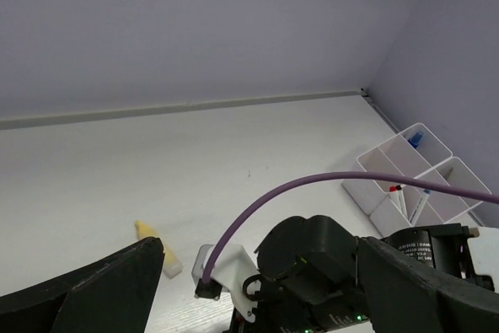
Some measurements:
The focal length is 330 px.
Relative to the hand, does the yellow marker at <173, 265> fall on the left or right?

left

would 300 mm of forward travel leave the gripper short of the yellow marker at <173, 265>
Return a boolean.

false

